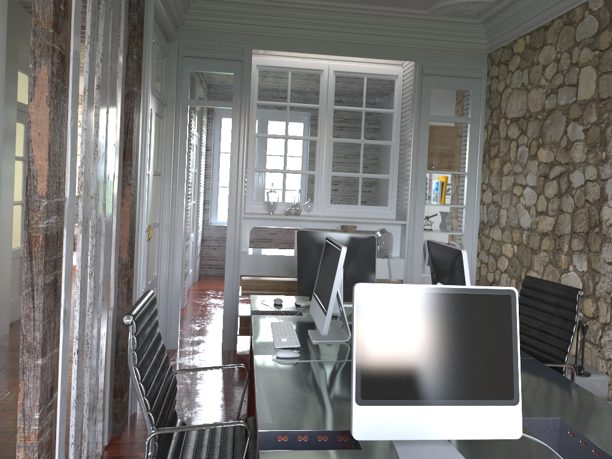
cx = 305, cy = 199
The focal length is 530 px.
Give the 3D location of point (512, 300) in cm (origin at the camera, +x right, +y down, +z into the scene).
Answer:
(60, 29, 153)

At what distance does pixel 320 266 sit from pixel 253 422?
34.6 inches

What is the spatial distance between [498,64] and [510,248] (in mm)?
1633

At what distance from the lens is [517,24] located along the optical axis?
168 inches

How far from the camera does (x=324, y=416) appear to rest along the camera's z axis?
1.72m

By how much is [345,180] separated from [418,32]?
4.93ft

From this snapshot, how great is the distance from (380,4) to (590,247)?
246cm

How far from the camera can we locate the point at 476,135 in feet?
16.0

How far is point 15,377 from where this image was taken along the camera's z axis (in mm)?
3823

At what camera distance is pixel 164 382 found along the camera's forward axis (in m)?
2.04

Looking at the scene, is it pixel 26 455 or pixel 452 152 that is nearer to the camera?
pixel 26 455

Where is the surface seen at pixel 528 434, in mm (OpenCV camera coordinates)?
(698, 739, 1664)

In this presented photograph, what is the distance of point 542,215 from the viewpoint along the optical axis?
3879mm

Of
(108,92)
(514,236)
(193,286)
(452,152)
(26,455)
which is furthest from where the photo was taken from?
(193,286)

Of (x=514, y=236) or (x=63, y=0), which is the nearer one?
(x=63, y=0)

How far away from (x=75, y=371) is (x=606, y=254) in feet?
9.72

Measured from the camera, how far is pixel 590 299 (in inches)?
130

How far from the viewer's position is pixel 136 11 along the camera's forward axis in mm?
2965

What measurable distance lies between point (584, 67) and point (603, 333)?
1.69m

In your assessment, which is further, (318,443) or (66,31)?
(66,31)

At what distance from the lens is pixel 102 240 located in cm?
262

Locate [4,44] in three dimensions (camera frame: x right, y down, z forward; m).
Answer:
(-1.16, -0.60, 2.04)

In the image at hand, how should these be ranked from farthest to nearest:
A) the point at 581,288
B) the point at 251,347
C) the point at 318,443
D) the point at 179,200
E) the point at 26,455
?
the point at 179,200 > the point at 581,288 > the point at 251,347 > the point at 26,455 > the point at 318,443
